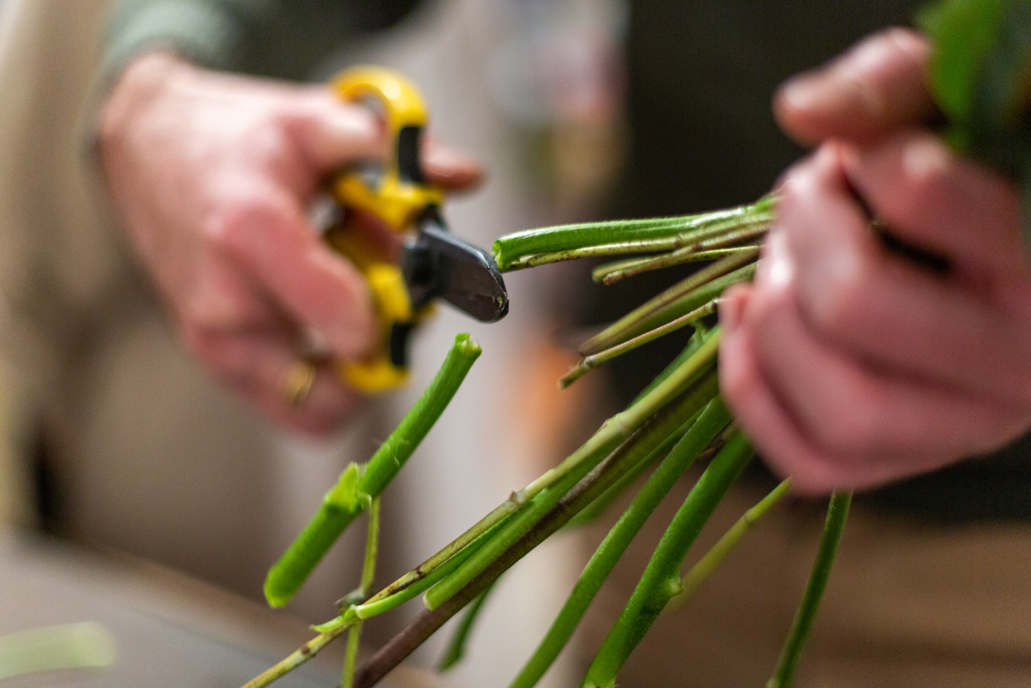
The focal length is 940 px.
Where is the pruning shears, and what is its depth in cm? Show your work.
Position in the image: (409, 219)
Edge pixels: (375, 67), (406, 377)
Size in the image = sqrt((406 - 375)^2 + (377 - 67)^2) = 312 px
Physical size: about 12.8 cm
Depth = focal length * physical size / size in the image = 940 * 12.8 / 312 = 38.6 cm
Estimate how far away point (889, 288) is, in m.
0.18
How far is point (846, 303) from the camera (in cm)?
17.7
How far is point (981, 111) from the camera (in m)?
0.17
